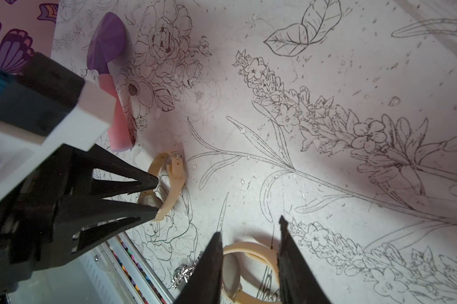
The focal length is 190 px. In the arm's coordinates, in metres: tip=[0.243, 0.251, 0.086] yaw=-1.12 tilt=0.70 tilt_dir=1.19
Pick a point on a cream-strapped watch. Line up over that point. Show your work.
Cream-strapped watch: at (256, 250)
Spot straight below the gripper: (296, 200)
Offset right in the image: about -0.031 m
Offset up in the image: about -0.042 m
Image right, in the arm's axes = (cos(yaw), sin(yaw)) = (cos(-1.12), sin(-1.12)) = (0.436, -0.900)
Image up, in the arm's axes = (-sin(yaw), cos(yaw)) = (0.900, 0.436)
Move = offset right * image right + offset up * image up = -0.031 * (0.436, -0.900) + (-0.042) * (0.900, 0.436) = (-0.051, 0.010) m
Goal = tip + move = (0.243, 0.251) + (-0.051, 0.010) = (0.192, 0.261) m
Distance to move = sqrt((-0.051)^2 + 0.010^2) = 0.052 m
Lined up already (within 0.02 m)? 0.052 >= 0.02, so no
